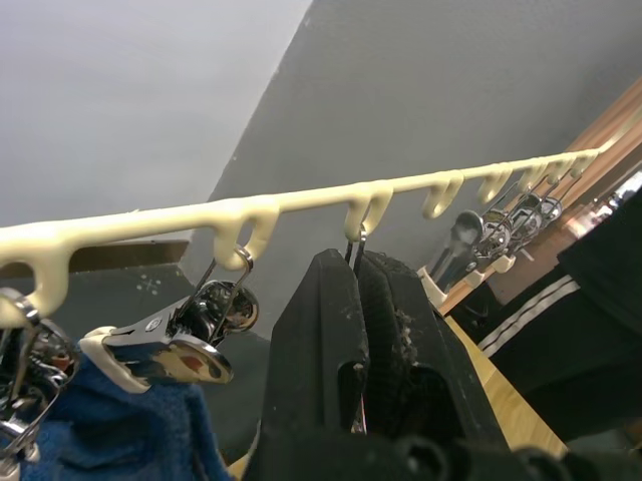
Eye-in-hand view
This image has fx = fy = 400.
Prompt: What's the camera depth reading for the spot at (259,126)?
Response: approximately 854 millimeters

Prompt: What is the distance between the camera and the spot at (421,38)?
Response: approximately 626 millimeters

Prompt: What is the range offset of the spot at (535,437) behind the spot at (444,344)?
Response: approximately 458 millimeters

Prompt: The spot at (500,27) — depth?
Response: approximately 555 millimeters

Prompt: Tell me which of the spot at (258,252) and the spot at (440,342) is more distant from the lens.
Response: the spot at (258,252)

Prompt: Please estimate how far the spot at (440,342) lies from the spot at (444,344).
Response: approximately 1 millimeter

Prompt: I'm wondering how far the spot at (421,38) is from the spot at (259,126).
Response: approximately 380 millimeters

